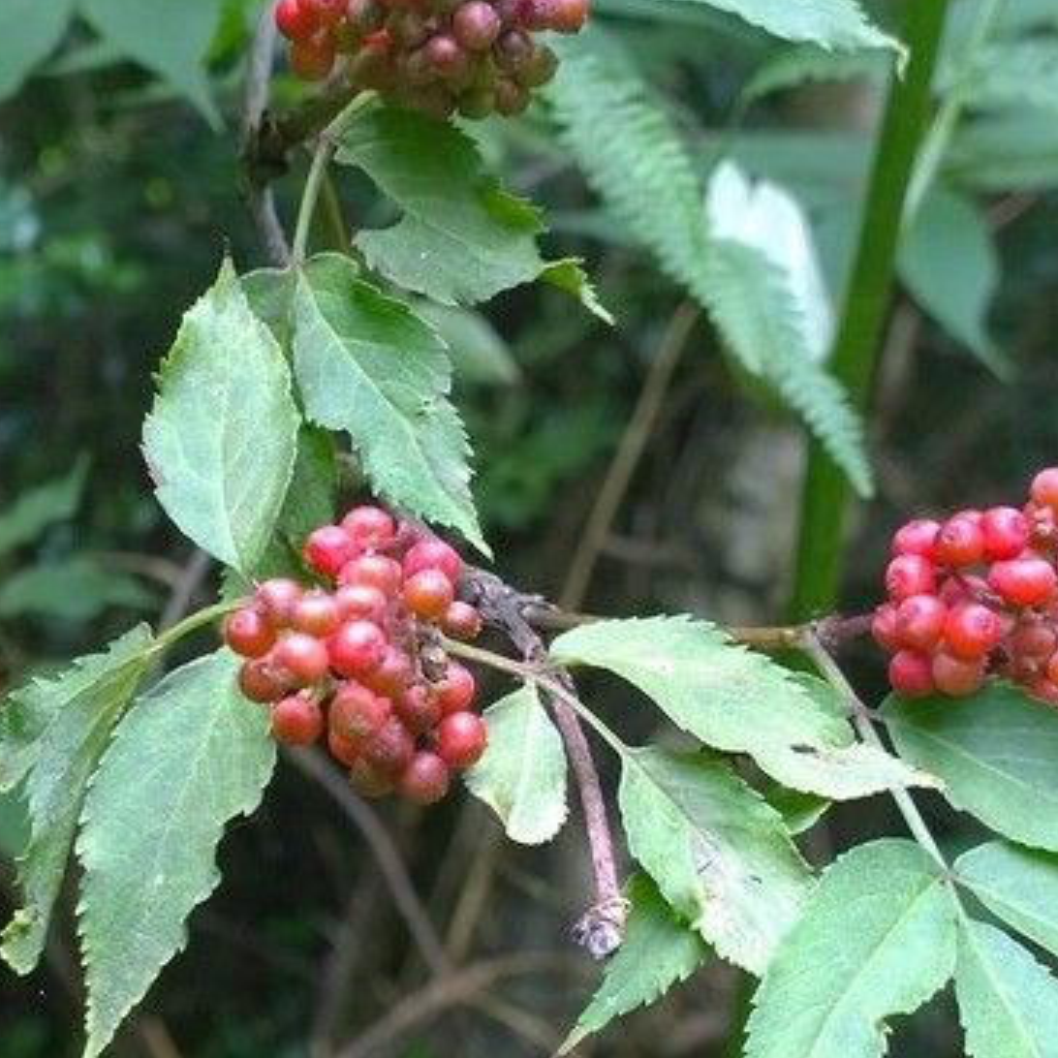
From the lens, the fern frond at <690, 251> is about 69.2 centimetres away.
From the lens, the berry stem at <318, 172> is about 53.8 centimetres away.
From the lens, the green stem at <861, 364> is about 71.1 centimetres away.
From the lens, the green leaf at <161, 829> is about 48.1 centimetres away.
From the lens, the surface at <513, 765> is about 48.8 centimetres away.
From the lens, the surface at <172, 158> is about 126.3 centimetres away.
